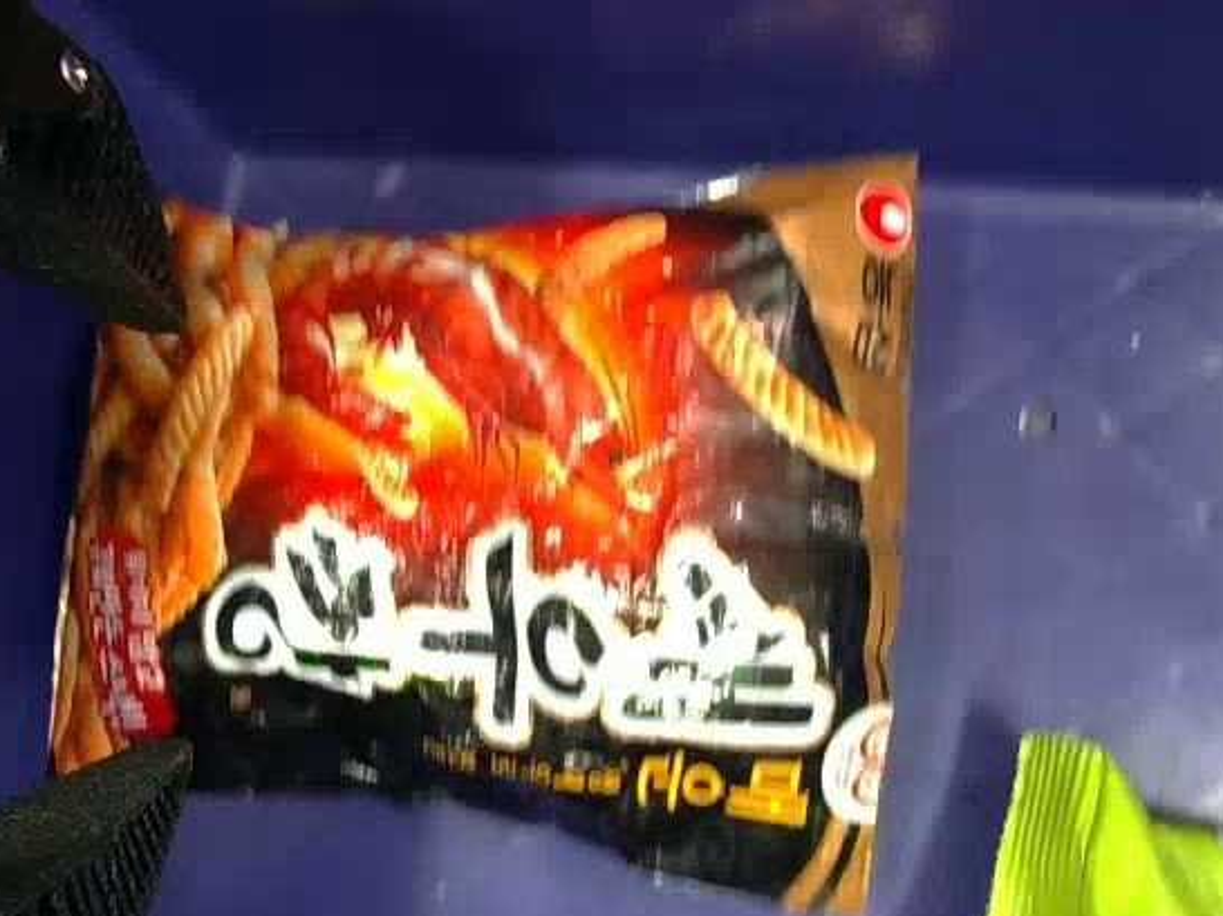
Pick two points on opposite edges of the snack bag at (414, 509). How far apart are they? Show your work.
Physical size ≈ 19.3 cm
Endpoints: (80, 489), (898, 539)
Size in pixels = √((898 − 80)² + (539 − 489)²) = 820 px
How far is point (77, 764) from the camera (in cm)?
22.2
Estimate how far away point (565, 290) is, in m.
0.192
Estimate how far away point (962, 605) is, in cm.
20.8
